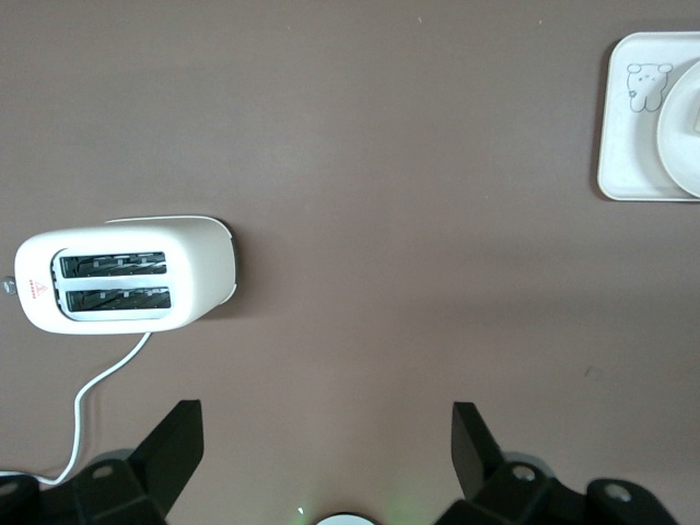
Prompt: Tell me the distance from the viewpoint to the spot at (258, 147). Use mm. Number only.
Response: 615

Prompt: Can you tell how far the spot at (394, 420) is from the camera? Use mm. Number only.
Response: 675

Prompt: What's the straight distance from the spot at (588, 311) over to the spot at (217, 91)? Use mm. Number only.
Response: 637

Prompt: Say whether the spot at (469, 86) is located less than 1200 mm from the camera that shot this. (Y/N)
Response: Y

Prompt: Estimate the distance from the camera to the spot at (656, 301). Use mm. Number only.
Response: 629

